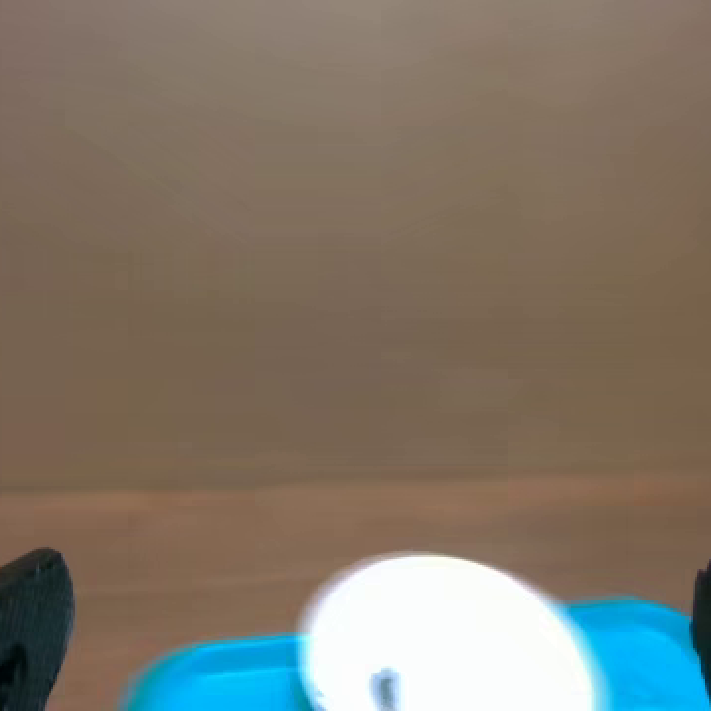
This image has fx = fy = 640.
the white plate at (439, 631) fingertip range: 40.8 cm
